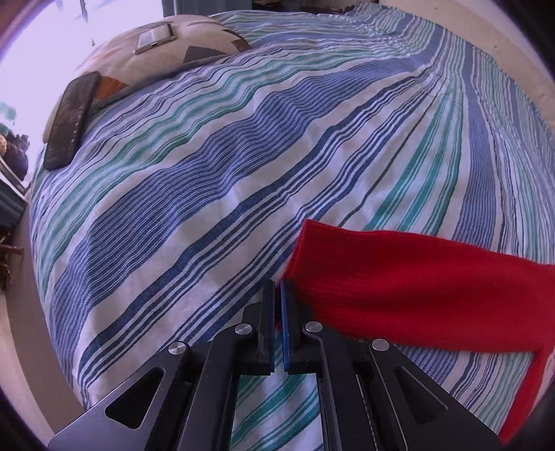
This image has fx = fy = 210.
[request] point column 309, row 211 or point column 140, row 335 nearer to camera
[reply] Point column 140, row 335.
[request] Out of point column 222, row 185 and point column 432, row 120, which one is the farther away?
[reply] Point column 432, row 120 is farther.
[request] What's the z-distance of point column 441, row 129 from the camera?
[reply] Around 7.3 inches.
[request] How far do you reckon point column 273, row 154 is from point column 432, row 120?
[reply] 8.7 inches or so.
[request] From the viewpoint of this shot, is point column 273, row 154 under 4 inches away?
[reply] No
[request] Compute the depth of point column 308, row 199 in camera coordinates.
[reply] 5.6 inches from the camera.
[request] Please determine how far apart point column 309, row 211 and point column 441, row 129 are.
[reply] Estimated: 8.8 inches.
